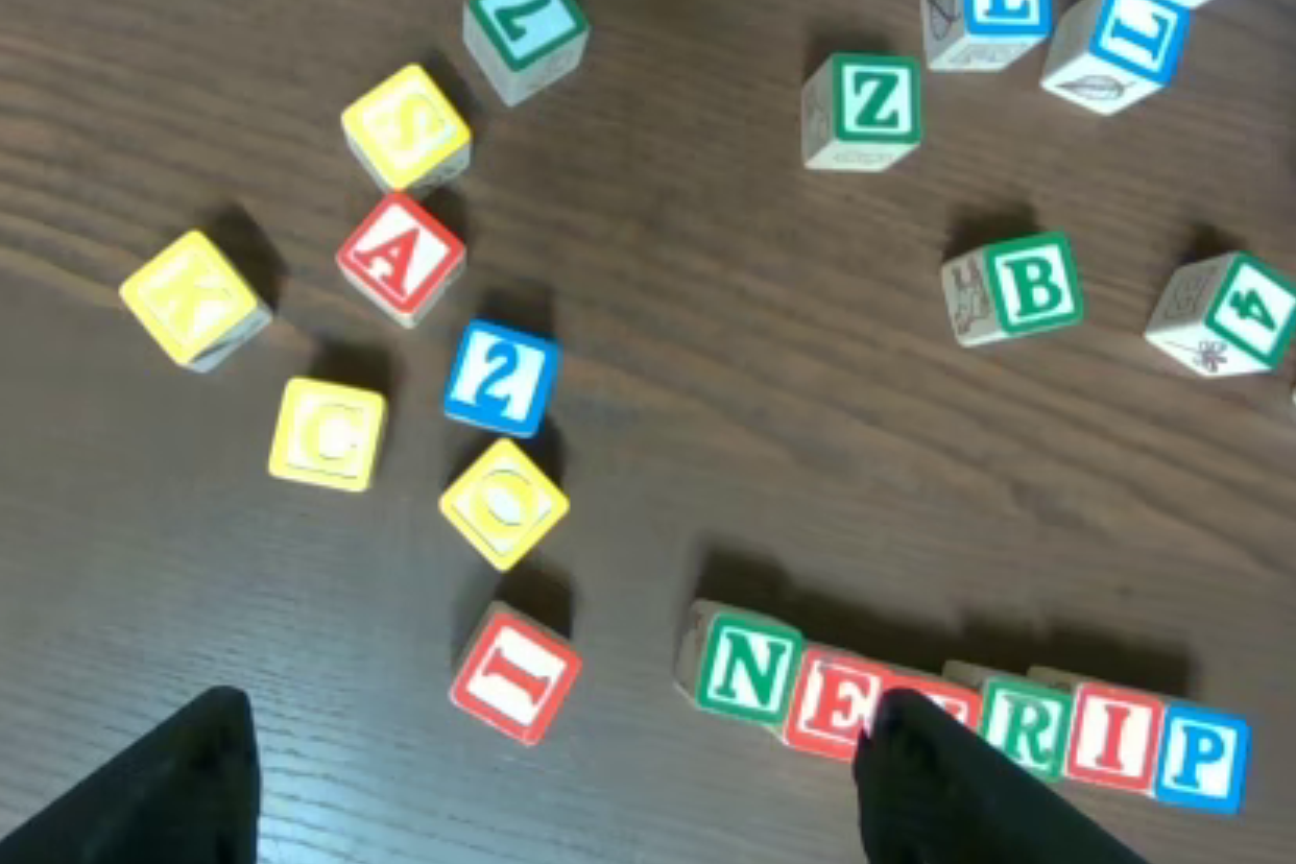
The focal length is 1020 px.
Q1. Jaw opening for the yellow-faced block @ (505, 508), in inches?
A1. 1.2

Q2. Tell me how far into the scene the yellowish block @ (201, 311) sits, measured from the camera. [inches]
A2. 12.0

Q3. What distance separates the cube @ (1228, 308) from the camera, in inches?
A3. 13.2

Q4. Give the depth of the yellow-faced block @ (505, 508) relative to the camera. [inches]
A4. 12.1

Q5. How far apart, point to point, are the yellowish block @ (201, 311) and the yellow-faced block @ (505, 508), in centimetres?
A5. 10.9

